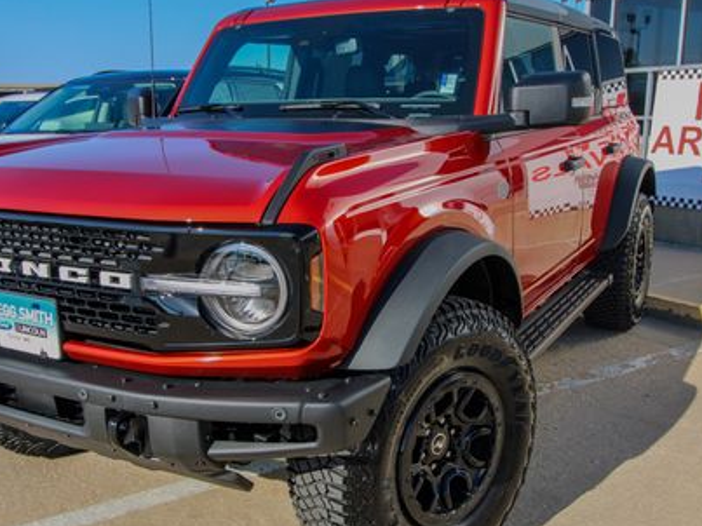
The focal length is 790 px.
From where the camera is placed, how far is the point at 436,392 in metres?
2.41

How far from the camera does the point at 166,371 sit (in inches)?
86.2

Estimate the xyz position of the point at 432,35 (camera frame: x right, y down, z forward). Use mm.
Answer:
(344, -957, 3353)

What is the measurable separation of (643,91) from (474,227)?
930 cm

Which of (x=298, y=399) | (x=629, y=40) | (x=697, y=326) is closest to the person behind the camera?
(x=298, y=399)

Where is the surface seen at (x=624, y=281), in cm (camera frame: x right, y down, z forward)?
(173, 12, 502)

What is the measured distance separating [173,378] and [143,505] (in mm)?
1126

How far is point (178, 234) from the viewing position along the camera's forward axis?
208cm

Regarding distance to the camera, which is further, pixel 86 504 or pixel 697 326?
pixel 697 326

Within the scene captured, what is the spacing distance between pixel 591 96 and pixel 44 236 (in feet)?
6.93

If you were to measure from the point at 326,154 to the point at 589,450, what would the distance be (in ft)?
6.79

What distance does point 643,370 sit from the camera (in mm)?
4684

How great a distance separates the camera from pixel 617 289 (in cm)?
505

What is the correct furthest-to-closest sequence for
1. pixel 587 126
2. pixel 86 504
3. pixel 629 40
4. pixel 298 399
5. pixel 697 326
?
pixel 629 40
pixel 697 326
pixel 587 126
pixel 86 504
pixel 298 399

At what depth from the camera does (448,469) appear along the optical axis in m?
2.55

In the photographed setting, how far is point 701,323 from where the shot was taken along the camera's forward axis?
18.5 ft

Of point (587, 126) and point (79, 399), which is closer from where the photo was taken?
point (79, 399)

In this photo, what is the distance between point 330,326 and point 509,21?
6.30 ft

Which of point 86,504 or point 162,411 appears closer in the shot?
point 162,411

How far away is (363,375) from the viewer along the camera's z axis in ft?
7.06

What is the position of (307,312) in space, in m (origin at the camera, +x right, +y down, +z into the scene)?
(-0.11, 0.13, 2.06)

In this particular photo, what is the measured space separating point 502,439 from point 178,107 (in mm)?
2210

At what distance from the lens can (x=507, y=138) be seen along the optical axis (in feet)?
10.3
